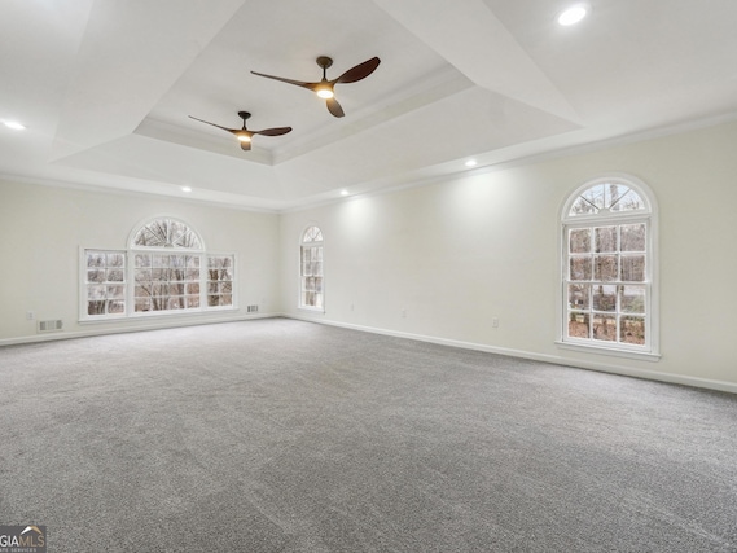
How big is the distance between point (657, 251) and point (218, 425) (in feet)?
15.0

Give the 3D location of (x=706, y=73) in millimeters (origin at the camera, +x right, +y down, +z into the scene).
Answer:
(2569, -1543, 2756)

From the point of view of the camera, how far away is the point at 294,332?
22.7ft

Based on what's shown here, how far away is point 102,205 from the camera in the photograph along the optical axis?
22.2 ft

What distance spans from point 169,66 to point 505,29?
2.41 m

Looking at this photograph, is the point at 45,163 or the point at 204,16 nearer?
the point at 204,16

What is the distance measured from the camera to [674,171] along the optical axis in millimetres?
3792

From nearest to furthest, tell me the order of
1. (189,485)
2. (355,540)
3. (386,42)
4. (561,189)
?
(355,540) < (189,485) < (386,42) < (561,189)

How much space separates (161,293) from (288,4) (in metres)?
6.40

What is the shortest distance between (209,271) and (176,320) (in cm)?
120

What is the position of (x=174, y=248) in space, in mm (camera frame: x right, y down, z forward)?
(-3927, -575, 7644)

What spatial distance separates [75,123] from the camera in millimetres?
3931

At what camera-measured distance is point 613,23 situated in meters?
2.25

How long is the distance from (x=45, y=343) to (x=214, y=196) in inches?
141

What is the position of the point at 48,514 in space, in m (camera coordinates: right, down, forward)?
(-1.55, 1.15, 1.84)

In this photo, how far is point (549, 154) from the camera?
15.1 feet

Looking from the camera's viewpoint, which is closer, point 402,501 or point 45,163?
point 402,501

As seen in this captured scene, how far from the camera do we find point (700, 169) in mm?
3646

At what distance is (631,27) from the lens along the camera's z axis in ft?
7.48

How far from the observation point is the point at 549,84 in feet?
9.86

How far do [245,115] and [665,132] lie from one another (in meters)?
4.70

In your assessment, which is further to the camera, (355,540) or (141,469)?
(141,469)

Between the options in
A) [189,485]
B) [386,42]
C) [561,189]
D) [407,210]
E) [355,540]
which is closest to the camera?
[355,540]
